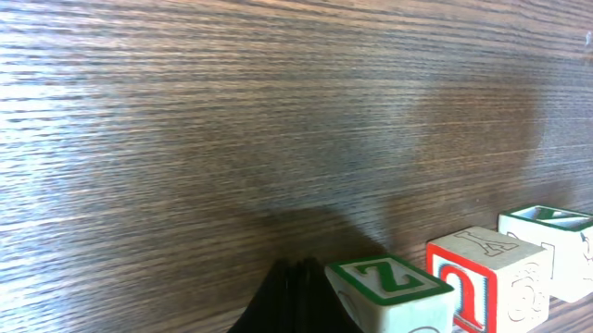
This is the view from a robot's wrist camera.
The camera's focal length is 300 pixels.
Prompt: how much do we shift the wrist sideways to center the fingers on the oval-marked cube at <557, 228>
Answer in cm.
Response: Around 10.8 centimeters right.

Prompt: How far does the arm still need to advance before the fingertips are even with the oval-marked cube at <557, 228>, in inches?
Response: 1.1 inches from the fingertips.

